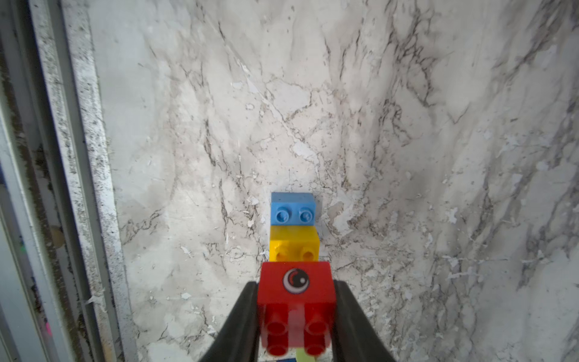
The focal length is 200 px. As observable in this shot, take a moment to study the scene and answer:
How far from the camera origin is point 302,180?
6.16 inches

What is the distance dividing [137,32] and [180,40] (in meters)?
0.03

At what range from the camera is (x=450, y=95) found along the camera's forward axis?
0.15m

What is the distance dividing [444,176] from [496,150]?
4.6 cm

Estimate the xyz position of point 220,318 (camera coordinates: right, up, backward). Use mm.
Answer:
(-64, -119, -185)

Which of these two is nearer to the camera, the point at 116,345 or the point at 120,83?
the point at 120,83

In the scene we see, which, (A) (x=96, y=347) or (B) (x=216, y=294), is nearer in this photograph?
(B) (x=216, y=294)

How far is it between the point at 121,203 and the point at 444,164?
0.25 m

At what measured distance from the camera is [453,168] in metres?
0.17

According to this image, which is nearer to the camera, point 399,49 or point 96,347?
point 399,49

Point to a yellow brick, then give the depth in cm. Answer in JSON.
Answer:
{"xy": [294, 243], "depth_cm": 12.7}

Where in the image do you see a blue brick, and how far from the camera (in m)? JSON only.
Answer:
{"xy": [293, 208], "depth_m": 0.142}

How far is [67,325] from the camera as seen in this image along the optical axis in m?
0.17

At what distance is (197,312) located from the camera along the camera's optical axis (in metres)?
0.18

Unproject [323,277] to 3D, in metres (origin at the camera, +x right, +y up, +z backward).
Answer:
(0.012, -0.034, -0.076)

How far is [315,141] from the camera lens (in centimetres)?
14.9

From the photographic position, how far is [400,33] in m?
0.14

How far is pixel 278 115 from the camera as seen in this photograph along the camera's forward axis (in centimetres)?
14.2

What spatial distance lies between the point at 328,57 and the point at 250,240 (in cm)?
13.9
